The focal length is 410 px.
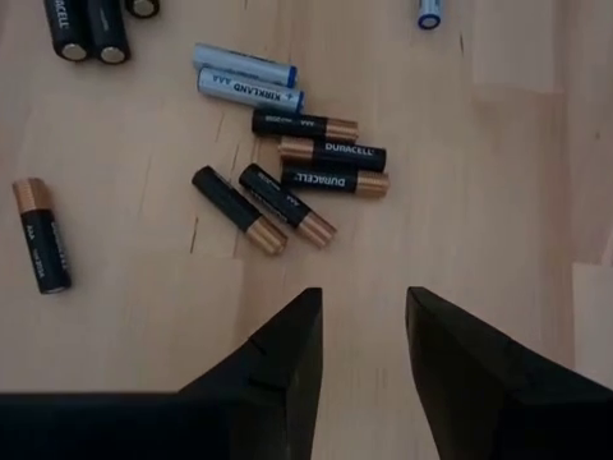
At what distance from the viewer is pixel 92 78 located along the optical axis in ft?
0.572

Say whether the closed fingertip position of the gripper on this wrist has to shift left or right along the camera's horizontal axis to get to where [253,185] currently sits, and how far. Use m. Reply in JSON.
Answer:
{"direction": "left", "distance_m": 0.035}

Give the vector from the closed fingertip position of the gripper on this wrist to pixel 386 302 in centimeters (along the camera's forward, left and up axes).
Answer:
(5.5, -1.7, -0.9)

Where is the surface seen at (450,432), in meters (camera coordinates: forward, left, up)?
(0.076, -0.027, -0.038)

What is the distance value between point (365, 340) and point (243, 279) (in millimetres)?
53

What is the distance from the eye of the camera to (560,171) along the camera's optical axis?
180 mm

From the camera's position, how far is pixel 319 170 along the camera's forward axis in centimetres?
16.4

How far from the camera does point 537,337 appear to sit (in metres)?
0.165

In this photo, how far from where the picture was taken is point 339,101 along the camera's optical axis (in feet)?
0.590

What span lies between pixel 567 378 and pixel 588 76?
0.622 feet

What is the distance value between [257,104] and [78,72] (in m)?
0.076

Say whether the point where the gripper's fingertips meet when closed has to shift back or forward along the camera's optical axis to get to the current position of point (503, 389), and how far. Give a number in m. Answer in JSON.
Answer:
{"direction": "back", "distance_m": 0.052}

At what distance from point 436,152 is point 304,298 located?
112 mm

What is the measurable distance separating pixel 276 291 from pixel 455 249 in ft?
0.248

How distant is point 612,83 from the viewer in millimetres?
191

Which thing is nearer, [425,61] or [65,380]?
[65,380]

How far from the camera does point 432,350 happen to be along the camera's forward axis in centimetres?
8.3

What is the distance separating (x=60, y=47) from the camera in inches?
6.50

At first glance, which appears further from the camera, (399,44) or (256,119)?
(399,44)

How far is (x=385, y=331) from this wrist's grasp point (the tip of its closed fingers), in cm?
5.9

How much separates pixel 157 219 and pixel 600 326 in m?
0.188

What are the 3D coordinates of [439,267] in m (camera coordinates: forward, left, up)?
(0.168, -0.055, -0.016)

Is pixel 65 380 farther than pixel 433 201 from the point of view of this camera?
No

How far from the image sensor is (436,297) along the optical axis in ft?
0.317

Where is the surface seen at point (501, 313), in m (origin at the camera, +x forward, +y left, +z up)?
(0.166, -0.080, -0.034)
